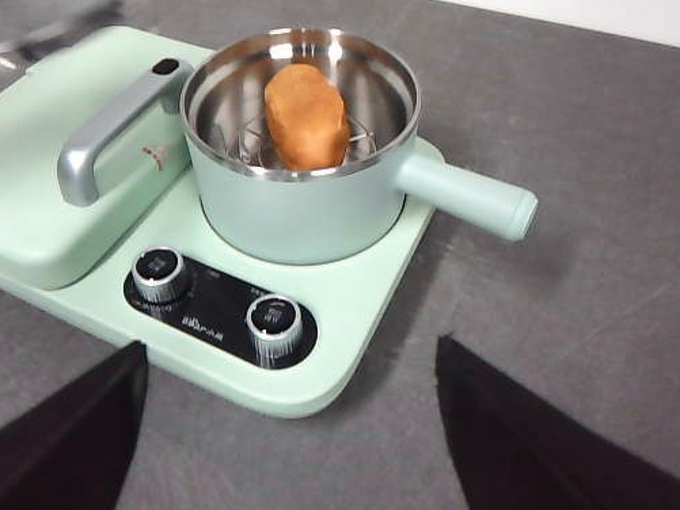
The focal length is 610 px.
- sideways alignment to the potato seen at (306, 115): 1.1 centimetres right
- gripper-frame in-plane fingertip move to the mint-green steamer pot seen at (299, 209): 0.6 centimetres right / 6.0 centimetres down
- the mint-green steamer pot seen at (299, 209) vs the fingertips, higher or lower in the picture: higher
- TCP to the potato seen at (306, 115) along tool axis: 28.2 centimetres
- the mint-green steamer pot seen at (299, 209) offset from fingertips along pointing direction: 24.0 centimetres
